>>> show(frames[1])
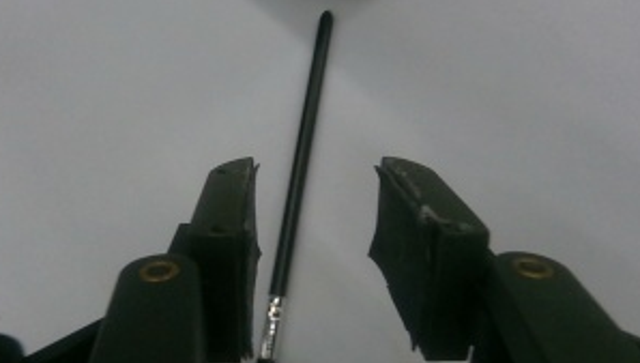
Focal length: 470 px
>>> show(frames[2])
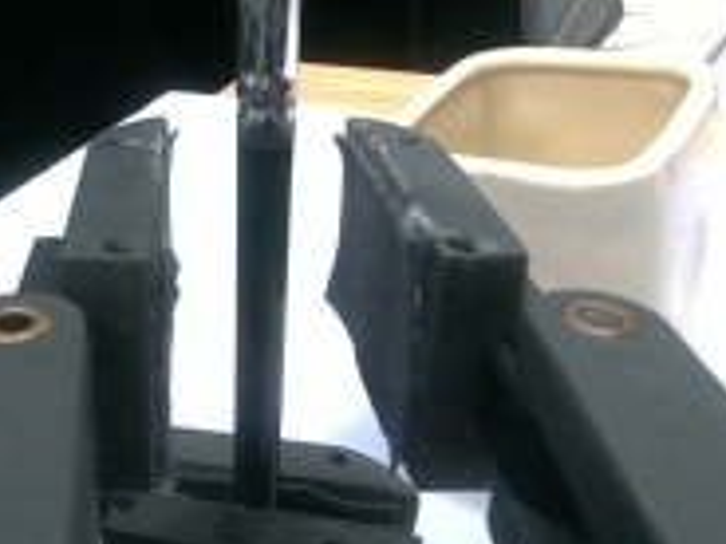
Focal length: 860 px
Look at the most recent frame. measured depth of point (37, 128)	1084 mm
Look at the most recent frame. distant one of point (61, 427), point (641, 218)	point (641, 218)
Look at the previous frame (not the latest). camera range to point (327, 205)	168 mm
